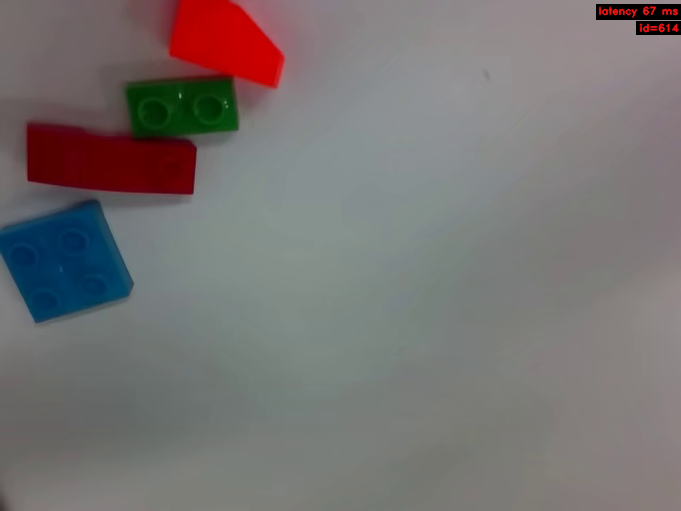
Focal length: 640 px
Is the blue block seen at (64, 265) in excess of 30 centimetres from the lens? Nope.
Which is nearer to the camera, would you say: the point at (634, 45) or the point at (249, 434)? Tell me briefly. The closer one is the point at (634, 45).
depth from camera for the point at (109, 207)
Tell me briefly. Depth: 21.3 centimetres.
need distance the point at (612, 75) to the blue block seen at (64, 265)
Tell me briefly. Approximately 19.1 centimetres.
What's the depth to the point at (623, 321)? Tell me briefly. About 25.5 centimetres.
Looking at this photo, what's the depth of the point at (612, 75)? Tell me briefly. Looks like 22.0 centimetres.
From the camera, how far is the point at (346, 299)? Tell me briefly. Roughly 23.6 centimetres from the viewpoint.
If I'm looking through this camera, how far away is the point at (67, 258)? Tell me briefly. Its depth is about 20.6 centimetres.
